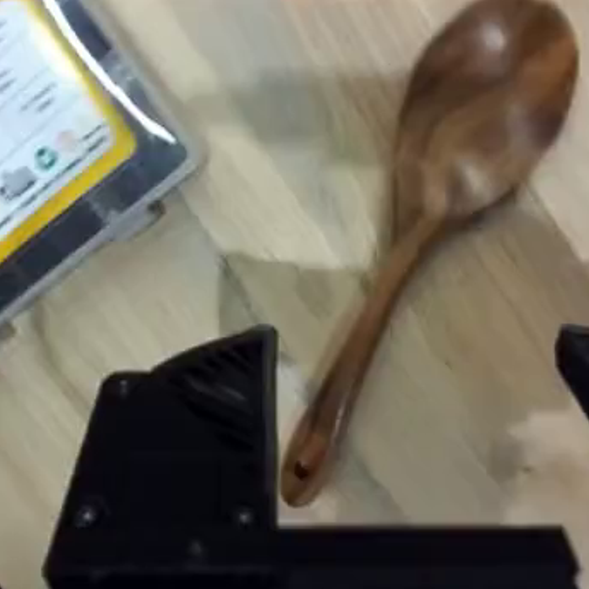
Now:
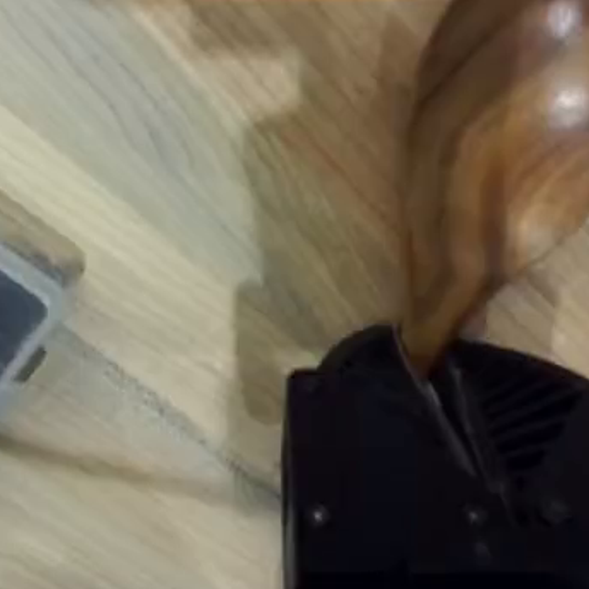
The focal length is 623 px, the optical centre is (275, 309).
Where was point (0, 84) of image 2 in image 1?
[197, 36]
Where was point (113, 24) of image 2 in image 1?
[274, 17]
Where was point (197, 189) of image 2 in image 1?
[295, 126]
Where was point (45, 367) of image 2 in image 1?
[162, 222]
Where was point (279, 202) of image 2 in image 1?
[344, 148]
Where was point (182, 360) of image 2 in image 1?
[252, 240]
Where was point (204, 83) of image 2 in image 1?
[317, 62]
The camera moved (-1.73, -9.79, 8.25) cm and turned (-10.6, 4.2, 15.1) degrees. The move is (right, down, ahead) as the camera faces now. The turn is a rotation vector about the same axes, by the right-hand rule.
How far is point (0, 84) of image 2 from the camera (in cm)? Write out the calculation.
Same point in image 1: (197, 36)
Lens distortion: small
With the camera's turn undone = (197, 36) rotated by (10.6, -4.2, -15.1) degrees = (46, -79)
Disparity in y = -79 - 84 = -163 px
Pixels from centre = -79 - 309 = -388 px
Depth = (focal length * move down - pixels from centre * move ahead) / disparity = (623 * (-9.79) - (-388) * 8.25) / (-163) = (-6099.17 - (-3201)) / (-163) = -2898.17 / (-163) = 17.8 cm
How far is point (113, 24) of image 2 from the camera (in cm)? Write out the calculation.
Same point in image 1: (274, 17)
Lens distortion: small
With the camera's turn undone = (274, 17) rotated by (10.6, -4.2, -15.1) degrees = (124, -122)
Disparity in y = -122 - 24 = -146 px
Pixels from centre = -122 - 309 = -431 px
Depth = (focal length * move down - pixels from centre * move ahead) / disparity = (623 * (-9.79) - (-431) * 8.25) / (-146) = (-6099.17 - (-3555.75)) / (-146) = -2543.42 / (-146) = 17.4 cm
